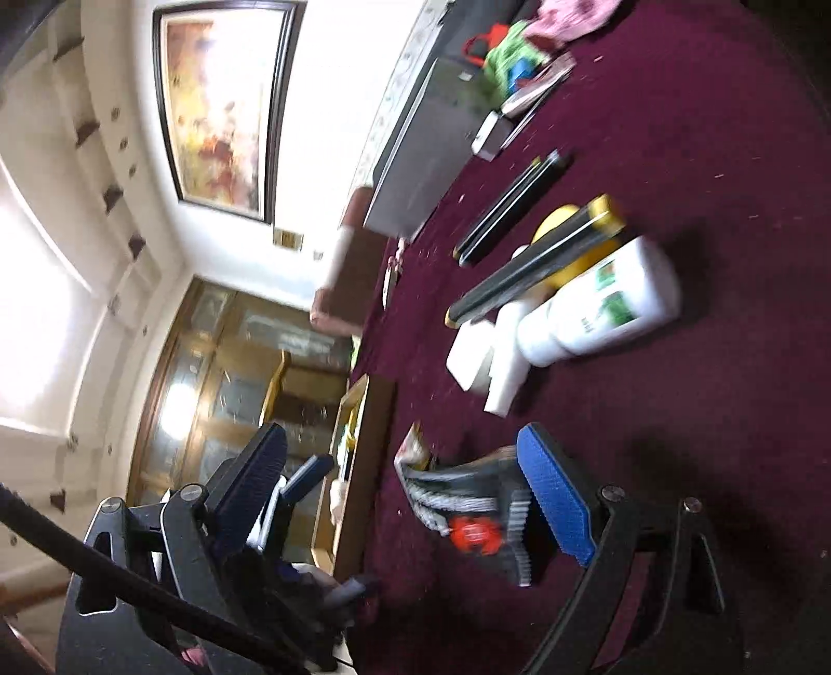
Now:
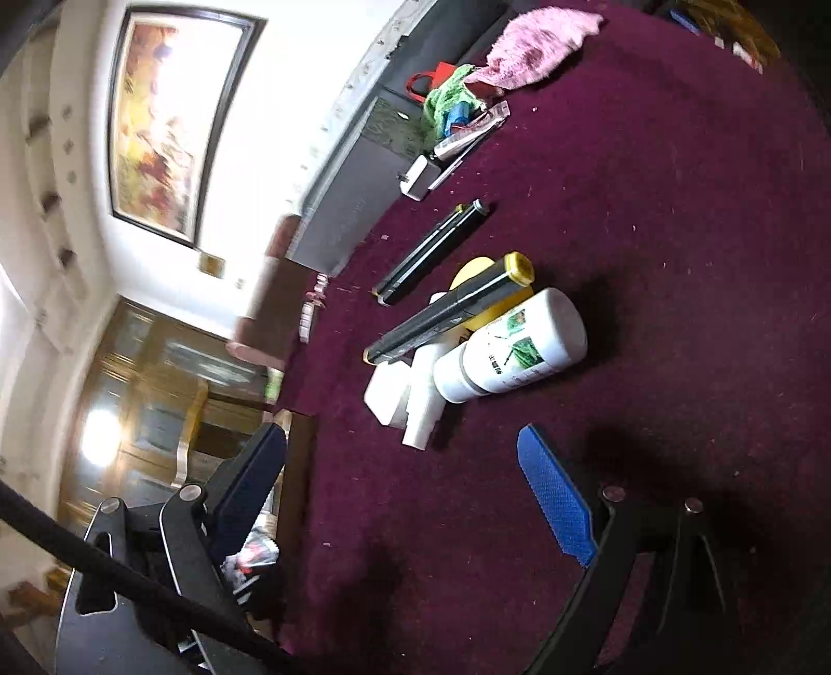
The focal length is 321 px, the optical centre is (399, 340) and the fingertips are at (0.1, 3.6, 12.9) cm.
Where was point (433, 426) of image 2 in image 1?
[516, 391]
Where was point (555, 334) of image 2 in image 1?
[648, 288]
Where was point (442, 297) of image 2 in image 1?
[526, 250]
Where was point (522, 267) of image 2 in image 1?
[611, 210]
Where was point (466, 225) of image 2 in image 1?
[544, 178]
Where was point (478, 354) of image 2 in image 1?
[565, 312]
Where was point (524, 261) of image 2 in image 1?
[613, 205]
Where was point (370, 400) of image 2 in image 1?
[451, 364]
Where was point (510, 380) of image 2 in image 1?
[600, 339]
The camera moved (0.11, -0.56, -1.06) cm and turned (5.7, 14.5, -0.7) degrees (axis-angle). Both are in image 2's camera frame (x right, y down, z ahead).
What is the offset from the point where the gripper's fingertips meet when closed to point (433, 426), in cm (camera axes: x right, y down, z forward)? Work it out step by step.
In image 1: (516, 391)
Lens distortion: small
With the camera's turn undone = (516, 391) rotated by (-5.7, -14.5, 0.7) degrees = (431, 422)
Parallax in y = 422 − 426 = -4 px, too small to triangulate
Depth ≈ 19.0 cm
Right of the camera = (x − centre x) × depth / focal length = (433 − 399) × 19.0 / 321 = 2.0 cm
Down from the camera = (y − centre y) × depth / focal length = (426 − 340) × 19.0 / 321 = 5.1 cm
Offset = (right, down, depth) − fingertips = (2.0, 5.1, 19.0) − (0.1, 3.6, 12.9) = (1.9, 1.5, 6.1) cm
Is that point where the fingertips would close? no
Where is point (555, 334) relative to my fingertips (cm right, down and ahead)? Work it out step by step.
In image 1: (648, 288)
Lens distortion: too large to triangulate
Depth ≈ 11.3 cm
Right of the camera ≈ 6.0 cm
Down from the camera ≈ -0.2 cm
Offset = (right, down, depth) − fingertips = (6.0, -0.2, 11.3) − (0.1, 3.6, 12.9) = (5.9, -3.8, -1.6) cm
Is that point where the fingertips would close? no
